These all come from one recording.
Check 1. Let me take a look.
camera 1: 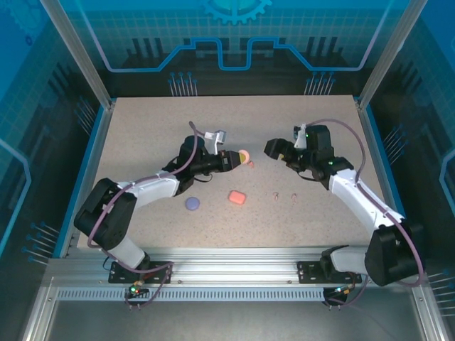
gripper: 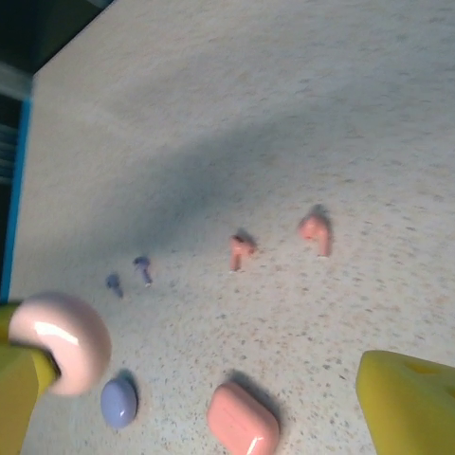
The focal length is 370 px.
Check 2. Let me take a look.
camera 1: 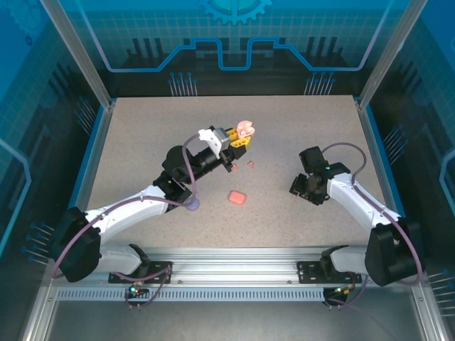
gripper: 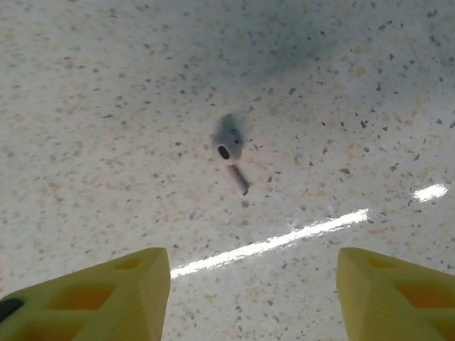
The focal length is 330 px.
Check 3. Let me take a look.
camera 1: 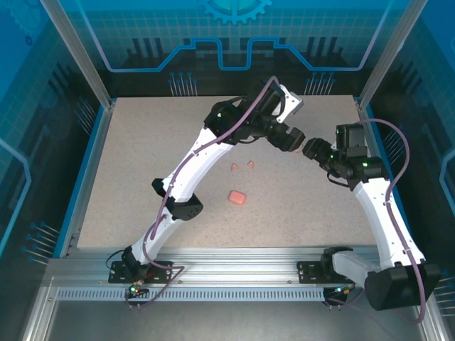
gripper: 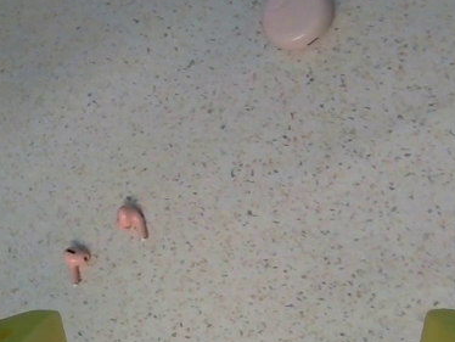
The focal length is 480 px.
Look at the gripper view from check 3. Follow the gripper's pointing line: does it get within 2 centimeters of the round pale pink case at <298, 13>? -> no
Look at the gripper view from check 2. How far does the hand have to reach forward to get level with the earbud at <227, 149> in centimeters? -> 5.8 centimeters
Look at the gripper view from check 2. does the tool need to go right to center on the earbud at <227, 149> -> no
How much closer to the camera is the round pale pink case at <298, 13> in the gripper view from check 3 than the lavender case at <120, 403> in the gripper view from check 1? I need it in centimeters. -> 6.1 centimeters
